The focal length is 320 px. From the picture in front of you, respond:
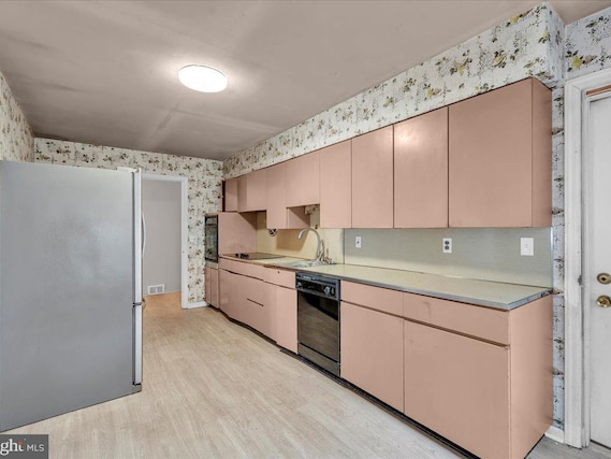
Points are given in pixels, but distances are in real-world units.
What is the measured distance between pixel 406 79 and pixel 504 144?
95cm

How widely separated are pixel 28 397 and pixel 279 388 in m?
1.67

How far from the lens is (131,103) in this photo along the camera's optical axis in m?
3.06

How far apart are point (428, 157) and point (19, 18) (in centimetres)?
255

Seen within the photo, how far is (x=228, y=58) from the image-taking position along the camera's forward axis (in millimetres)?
2240

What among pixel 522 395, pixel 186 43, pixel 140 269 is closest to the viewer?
pixel 522 395

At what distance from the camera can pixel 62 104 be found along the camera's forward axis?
10.2 feet

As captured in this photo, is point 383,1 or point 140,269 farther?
point 140,269

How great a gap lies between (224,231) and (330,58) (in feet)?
10.6

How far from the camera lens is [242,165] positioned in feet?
16.1

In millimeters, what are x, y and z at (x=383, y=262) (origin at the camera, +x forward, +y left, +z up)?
(2966, -729, -309)

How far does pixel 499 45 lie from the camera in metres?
1.85

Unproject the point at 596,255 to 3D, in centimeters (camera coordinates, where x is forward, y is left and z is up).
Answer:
(181, -169, -15)

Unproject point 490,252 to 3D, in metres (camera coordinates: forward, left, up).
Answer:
(2.18, -1.28, -0.16)

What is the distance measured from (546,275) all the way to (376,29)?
5.90 feet

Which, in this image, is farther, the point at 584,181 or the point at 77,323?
the point at 77,323

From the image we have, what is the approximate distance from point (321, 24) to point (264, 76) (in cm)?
77

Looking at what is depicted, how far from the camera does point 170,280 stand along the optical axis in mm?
6545

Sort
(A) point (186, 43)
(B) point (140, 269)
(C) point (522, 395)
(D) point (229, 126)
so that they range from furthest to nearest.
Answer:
(D) point (229, 126), (B) point (140, 269), (A) point (186, 43), (C) point (522, 395)

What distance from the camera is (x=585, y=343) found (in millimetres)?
1826

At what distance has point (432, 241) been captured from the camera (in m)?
2.55

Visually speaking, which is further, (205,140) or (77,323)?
(205,140)

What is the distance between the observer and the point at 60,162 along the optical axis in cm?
438
